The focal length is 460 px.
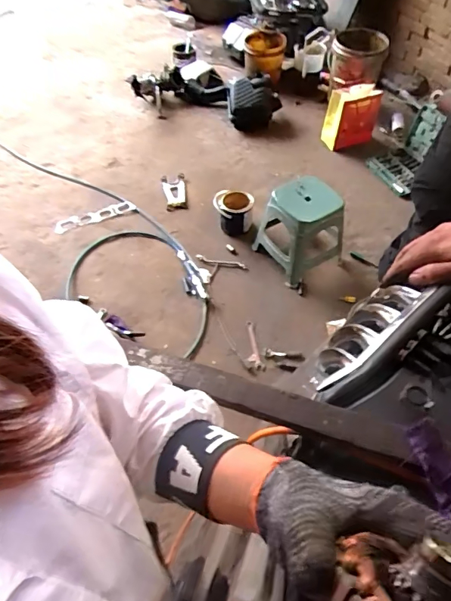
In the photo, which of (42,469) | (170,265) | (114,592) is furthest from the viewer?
(170,265)

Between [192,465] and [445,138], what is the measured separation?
2.593ft

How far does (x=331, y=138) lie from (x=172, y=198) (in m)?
0.955

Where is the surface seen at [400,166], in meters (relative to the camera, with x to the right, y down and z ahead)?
(0.917, -0.703, 2.401)

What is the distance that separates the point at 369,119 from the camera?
8.044ft

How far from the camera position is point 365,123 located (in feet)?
8.049

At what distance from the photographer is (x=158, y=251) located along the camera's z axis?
2.062 metres

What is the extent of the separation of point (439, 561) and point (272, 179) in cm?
226.8

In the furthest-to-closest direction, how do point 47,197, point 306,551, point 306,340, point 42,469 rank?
point 47,197, point 306,340, point 42,469, point 306,551

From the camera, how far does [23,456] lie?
0.764 feet

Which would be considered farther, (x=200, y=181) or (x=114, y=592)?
(x=200, y=181)

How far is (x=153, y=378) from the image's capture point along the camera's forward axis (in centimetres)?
44.6

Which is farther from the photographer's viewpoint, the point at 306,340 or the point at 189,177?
the point at 189,177

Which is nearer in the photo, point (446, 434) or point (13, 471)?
point (13, 471)

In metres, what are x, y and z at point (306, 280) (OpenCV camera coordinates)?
(0.354, -0.087, 1.994)

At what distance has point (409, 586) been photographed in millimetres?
203

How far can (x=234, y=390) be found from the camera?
472 mm

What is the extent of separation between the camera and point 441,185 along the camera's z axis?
900mm

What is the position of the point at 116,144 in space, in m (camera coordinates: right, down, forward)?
(-0.600, -0.863, 2.534)

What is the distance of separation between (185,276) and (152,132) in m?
1.085

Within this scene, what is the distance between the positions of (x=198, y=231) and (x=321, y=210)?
595 mm

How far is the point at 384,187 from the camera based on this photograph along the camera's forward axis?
2345 mm

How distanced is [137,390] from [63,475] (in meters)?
0.143
